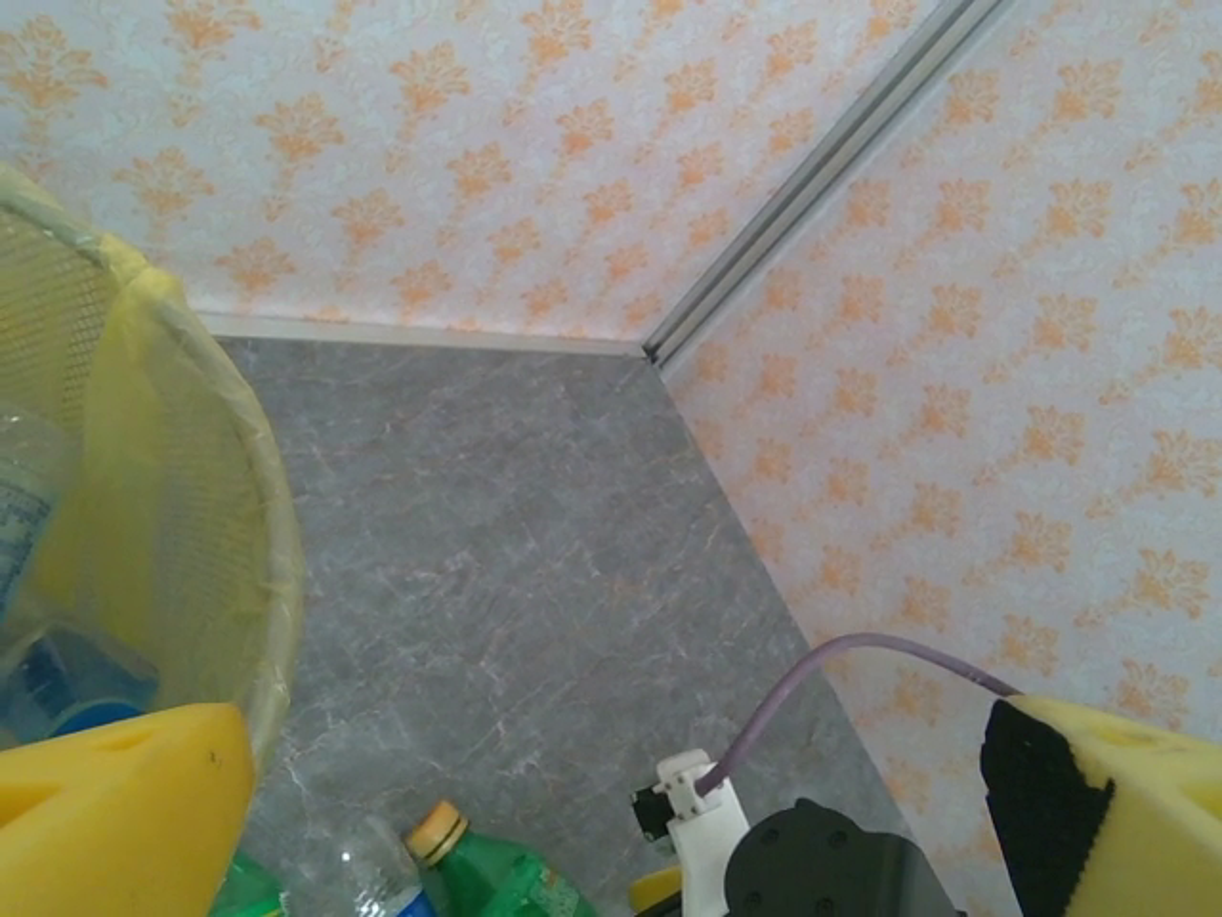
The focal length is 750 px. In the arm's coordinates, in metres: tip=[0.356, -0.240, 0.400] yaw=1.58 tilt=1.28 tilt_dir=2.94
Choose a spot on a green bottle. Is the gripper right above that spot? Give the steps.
Green bottle: pixel (493, 877)
Spot straight below the gripper: below the image
Error right in the image ≈ 0.143 m
Error up in the image ≈ 0.073 m
Image right, in the arm's axes = (cos(yaw), sin(yaw)) = (cos(1.58), sin(1.58)) = (-0.009, 1.000)
Image up, in the arm's axes = (-sin(yaw), cos(yaw)) = (-1.000, -0.009)
Move = error right × image right + error up × image up = 0.143 × (-0.009, 1.000) + 0.073 × (-1.000, -0.009) = (-0.074, 0.142) m
Target = tip + move = (0.356, -0.240) + (-0.074, 0.142) = (0.282, -0.098) m
Distance to move = √((-0.074)² + 0.142²) = 0.160 m
Lined up (within 0.02 m)? 0.160 ≥ 0.02, so no
